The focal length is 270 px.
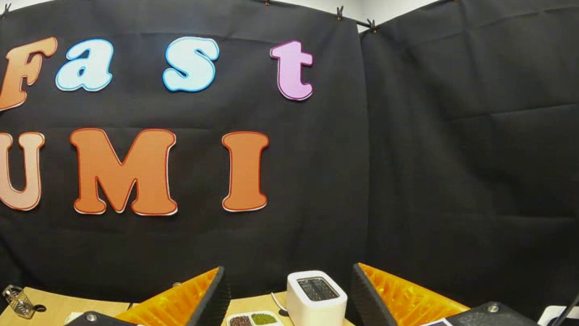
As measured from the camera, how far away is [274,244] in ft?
3.09

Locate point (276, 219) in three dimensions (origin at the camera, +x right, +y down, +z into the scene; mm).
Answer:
(-47, 237, 942)

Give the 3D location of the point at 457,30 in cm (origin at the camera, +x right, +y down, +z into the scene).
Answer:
(63.4, -55.4, 69.7)

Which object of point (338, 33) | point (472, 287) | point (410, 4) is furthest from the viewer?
point (410, 4)

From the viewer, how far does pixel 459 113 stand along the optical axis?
0.74 meters

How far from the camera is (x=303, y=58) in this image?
3.288 feet

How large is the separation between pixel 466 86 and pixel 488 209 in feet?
1.53

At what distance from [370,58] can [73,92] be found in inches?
51.51

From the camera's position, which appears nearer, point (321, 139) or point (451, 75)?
point (451, 75)

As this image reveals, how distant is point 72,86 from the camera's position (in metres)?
0.64

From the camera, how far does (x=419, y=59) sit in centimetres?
88.7

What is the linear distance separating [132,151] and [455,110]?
1097mm

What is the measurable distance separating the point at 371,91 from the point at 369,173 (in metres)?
0.44

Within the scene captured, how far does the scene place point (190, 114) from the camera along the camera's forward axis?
821mm

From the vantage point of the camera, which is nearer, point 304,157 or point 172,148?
point 172,148

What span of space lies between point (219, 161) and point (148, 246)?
1.375 feet

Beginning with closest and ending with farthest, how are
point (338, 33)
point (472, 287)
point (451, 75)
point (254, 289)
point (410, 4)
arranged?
1. point (472, 287)
2. point (451, 75)
3. point (254, 289)
4. point (338, 33)
5. point (410, 4)

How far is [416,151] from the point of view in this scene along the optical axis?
90.9 cm

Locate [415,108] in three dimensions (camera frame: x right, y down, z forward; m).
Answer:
(0.498, -0.242, 0.924)

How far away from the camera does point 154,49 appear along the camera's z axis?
770mm

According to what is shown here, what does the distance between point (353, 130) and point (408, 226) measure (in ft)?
1.67

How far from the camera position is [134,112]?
744mm

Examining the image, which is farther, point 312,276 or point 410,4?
point 410,4
